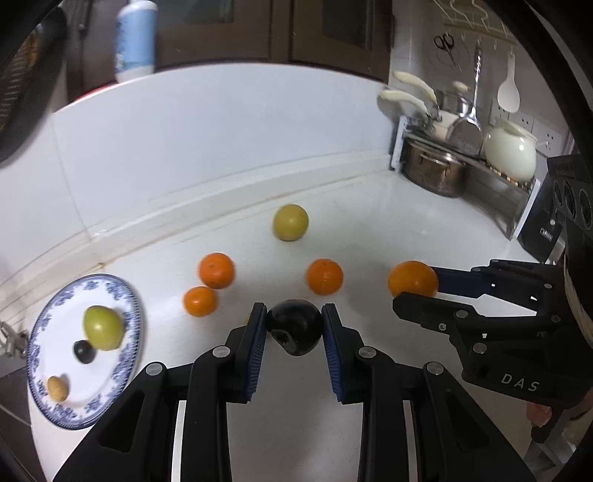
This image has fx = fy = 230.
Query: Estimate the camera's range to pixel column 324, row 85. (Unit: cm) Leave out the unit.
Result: 34.1
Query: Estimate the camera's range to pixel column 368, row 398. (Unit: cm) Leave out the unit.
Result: 6.0
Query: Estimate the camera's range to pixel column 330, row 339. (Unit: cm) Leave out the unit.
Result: 9.3
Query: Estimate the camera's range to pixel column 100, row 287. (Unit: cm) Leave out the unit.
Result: 22.0
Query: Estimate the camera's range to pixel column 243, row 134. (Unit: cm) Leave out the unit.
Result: 32.0
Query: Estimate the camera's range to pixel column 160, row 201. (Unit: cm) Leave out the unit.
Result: 29.7
